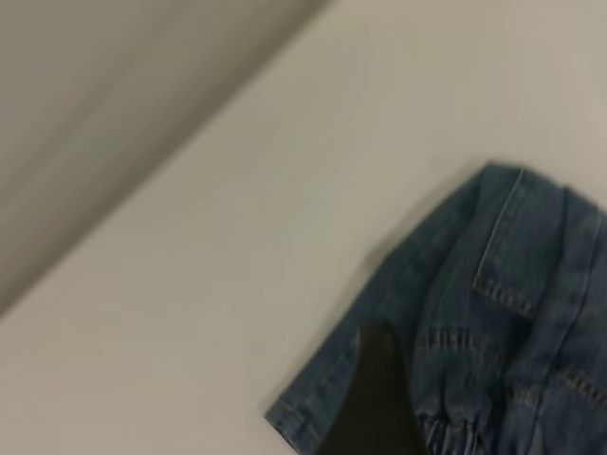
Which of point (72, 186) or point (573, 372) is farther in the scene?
point (72, 186)

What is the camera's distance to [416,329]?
1.389 feet

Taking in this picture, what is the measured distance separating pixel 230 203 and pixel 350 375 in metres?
0.169

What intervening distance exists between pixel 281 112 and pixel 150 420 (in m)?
0.272

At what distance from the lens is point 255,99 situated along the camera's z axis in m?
0.488

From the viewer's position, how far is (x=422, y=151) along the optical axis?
1.521ft

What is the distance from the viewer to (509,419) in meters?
0.394

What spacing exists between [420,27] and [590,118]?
0.150 m

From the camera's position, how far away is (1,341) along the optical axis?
50.3 cm

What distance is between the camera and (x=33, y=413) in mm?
491

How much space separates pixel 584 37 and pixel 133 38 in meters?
0.348

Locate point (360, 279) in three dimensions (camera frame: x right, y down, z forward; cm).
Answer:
(4.0, 3.5, 45.2)

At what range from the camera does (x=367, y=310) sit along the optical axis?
1.446ft

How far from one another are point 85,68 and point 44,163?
3.81 inches

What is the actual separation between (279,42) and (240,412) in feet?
1.068

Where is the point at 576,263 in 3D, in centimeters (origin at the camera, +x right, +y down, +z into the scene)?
(17.8, 2.0, 39.1)

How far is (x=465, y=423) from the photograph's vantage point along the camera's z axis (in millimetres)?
390

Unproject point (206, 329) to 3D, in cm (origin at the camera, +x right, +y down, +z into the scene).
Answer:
(-8.3, 7.7, 47.0)

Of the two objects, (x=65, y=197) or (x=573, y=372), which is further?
(x=65, y=197)

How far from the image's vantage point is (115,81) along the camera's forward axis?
46.4 centimetres
